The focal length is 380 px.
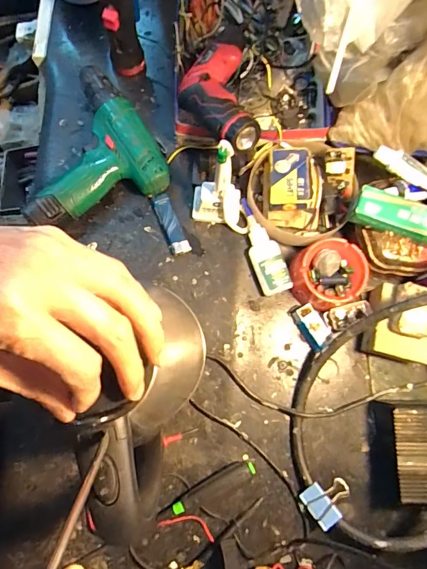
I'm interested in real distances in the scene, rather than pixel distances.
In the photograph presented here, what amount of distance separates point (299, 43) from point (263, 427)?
1.688 feet

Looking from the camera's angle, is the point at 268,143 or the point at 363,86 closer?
the point at 363,86

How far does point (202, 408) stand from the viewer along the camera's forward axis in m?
0.458

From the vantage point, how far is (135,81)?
533 millimetres

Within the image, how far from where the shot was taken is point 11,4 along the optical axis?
651 millimetres

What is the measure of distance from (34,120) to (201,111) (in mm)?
358

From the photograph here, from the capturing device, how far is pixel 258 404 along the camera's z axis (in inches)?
18.27

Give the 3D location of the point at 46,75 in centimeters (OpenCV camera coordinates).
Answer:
(-23.3, -29.3, 53.5)

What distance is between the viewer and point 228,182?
456 mm

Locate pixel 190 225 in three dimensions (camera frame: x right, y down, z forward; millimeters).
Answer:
(-31, -77, 502)

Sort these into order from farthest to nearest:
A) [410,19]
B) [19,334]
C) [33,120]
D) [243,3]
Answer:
[33,120] → [243,3] → [410,19] → [19,334]

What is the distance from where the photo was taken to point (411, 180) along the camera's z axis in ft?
1.441

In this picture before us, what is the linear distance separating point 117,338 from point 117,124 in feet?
1.179

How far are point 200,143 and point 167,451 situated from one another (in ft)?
1.266

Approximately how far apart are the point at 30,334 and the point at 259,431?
0.351m

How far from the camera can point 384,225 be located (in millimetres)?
430

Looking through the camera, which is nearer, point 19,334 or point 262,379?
point 19,334

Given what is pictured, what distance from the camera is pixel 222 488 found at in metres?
0.424

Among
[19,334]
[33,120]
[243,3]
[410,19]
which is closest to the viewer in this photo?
[19,334]

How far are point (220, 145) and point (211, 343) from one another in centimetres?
23.1

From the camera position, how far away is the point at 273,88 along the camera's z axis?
479 mm

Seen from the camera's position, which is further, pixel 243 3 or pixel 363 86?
pixel 243 3

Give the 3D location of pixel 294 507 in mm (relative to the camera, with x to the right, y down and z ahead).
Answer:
(94, 259, 444)
